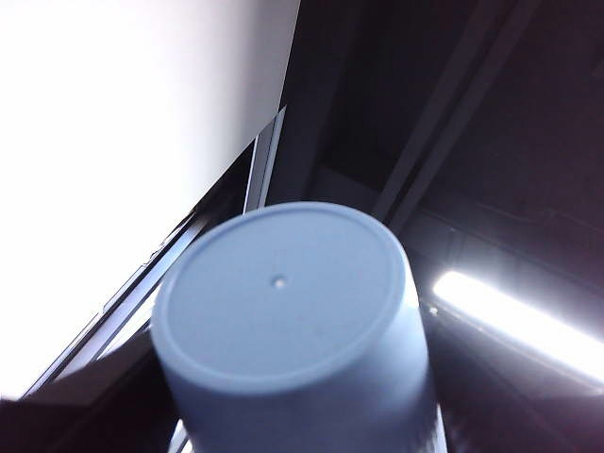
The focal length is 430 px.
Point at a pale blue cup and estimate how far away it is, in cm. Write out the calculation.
Position in the image: (284, 302)
Endpoints: (151, 327), (422, 327)
Apparent size = 422 - 151 = 271 px
True size ≈ 5.7 cm
Depth = focal length × true size / apparent size = 430 × 5.7 / 271 = 9.0 cm
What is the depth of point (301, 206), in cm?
10.9
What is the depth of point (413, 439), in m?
0.089
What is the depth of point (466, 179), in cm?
259.7
